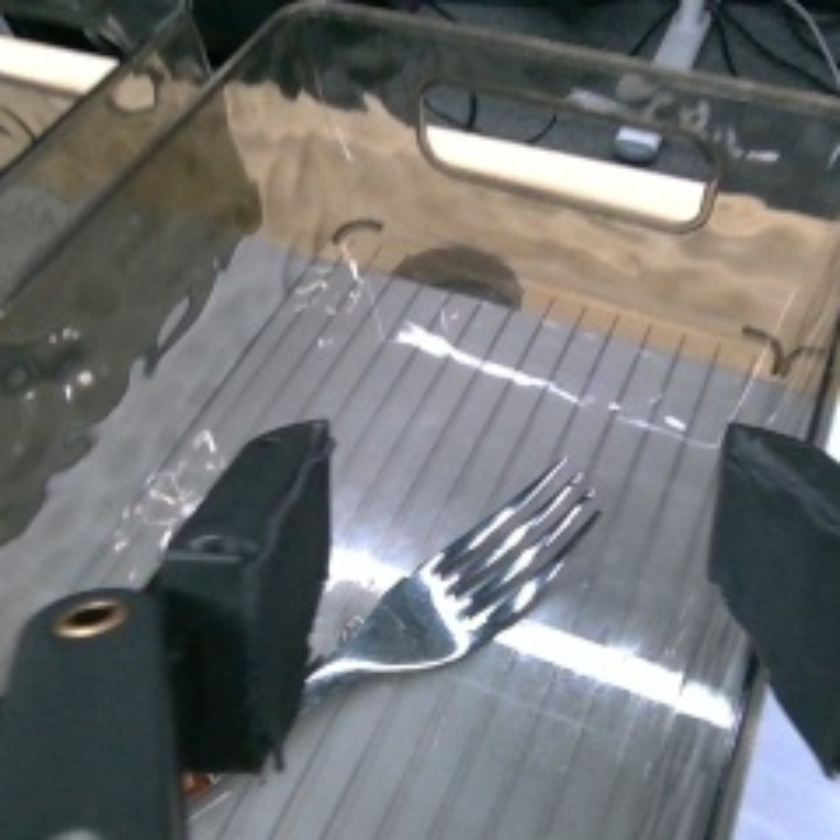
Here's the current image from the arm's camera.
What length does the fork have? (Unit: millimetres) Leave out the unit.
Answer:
73
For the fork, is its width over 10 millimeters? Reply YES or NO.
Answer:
YES
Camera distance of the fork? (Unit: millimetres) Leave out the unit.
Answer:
185
